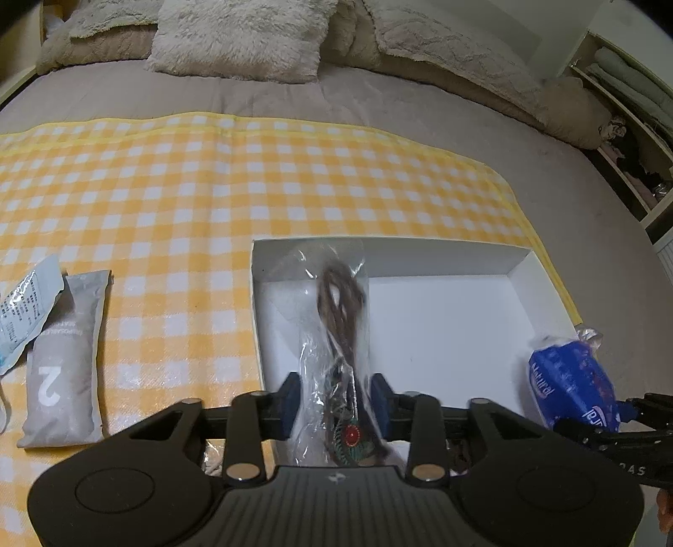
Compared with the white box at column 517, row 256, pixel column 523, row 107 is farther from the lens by 42 cm.
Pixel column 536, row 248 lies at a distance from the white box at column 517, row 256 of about 15 cm.
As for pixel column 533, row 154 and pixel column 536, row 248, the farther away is pixel column 533, row 154.
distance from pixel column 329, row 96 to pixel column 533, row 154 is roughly 58 cm
